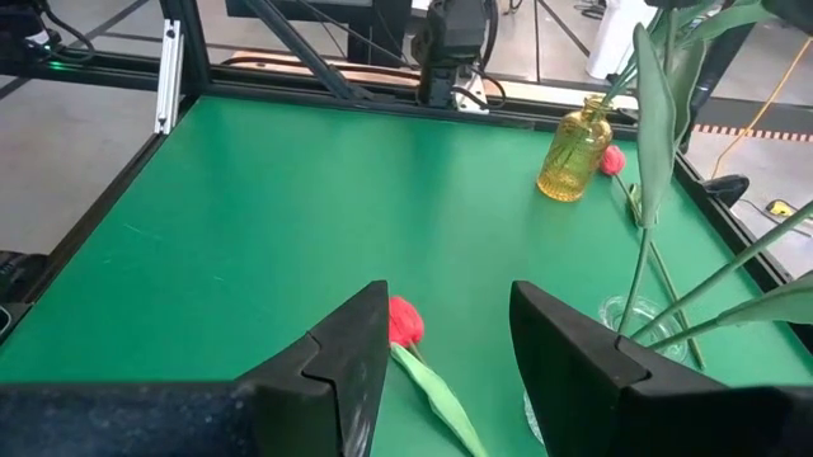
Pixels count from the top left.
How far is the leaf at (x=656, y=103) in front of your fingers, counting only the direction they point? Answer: About 0.114 meters
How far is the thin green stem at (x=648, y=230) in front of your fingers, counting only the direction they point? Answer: About 0.115 meters
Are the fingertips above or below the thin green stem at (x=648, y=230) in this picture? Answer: Below
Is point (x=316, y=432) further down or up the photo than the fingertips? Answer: Down
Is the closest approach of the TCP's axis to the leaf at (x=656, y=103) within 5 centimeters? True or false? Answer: False
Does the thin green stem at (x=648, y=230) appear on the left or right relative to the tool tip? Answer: Right
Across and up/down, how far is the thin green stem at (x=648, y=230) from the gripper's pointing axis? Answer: Right 0.119 meters; down 0.022 meters
